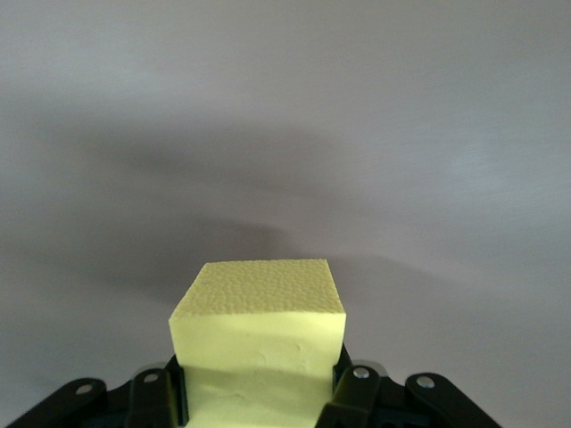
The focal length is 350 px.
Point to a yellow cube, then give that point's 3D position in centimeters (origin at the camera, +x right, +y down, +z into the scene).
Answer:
(259, 352), at (-1.0, 4.8, 12.0)

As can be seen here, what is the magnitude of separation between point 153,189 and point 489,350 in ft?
0.836

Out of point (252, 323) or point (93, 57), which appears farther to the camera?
point (93, 57)

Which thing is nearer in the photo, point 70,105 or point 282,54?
point 282,54

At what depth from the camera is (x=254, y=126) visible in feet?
0.739

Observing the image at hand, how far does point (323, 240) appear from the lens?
232 mm

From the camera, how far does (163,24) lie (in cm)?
22.2

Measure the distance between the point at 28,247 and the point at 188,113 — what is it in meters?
0.163

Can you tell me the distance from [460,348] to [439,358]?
0.016m

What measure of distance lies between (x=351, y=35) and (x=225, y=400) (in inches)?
8.08

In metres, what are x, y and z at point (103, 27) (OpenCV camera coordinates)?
(-0.122, -0.125, 0.227)

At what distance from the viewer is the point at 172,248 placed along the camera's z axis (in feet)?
0.807

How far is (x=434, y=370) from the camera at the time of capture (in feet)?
0.778

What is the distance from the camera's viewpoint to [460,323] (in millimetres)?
229

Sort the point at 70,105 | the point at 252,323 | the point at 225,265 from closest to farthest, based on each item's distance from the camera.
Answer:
the point at 252,323
the point at 225,265
the point at 70,105

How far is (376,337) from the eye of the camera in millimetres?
239

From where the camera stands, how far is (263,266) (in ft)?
0.537

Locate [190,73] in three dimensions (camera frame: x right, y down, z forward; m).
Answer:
(-0.064, -0.093, 0.225)
